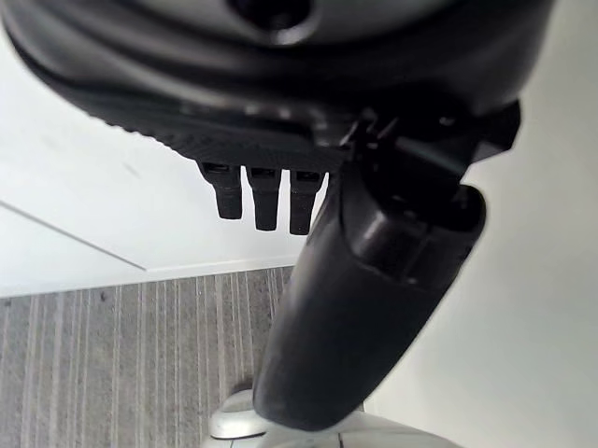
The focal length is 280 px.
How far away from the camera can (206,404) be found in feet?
1.897

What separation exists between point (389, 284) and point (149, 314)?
2.264ft

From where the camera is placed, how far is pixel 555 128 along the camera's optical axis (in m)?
0.121

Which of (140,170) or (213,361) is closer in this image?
(140,170)

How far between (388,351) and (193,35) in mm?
72

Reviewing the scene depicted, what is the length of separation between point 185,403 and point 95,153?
0.558 metres

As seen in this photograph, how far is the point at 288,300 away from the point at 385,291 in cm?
2.5

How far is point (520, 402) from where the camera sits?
6.40 inches

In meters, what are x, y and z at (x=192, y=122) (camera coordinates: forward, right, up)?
(0.050, -0.021, 0.020)

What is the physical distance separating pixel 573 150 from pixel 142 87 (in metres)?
0.152

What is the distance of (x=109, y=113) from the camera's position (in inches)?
2.02

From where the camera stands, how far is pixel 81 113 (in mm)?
165

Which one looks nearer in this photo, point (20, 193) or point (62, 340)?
point (20, 193)

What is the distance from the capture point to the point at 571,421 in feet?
0.424

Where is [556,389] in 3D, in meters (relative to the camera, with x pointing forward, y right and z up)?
(0.136, 0.119, -0.075)

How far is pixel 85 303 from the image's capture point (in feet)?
2.006

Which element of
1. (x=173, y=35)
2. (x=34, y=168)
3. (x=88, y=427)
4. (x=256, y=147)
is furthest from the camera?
(x=88, y=427)

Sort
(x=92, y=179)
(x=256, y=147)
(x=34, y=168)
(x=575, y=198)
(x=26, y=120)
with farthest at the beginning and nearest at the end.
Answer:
(x=92, y=179), (x=34, y=168), (x=26, y=120), (x=575, y=198), (x=256, y=147)

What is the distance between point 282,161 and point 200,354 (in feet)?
2.100

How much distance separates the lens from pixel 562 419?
0.445 ft

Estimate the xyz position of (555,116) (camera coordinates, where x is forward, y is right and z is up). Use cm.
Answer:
(12.0, 10.4, 5.1)

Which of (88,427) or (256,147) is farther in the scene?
(88,427)

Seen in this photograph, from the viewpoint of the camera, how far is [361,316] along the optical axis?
0.207 ft
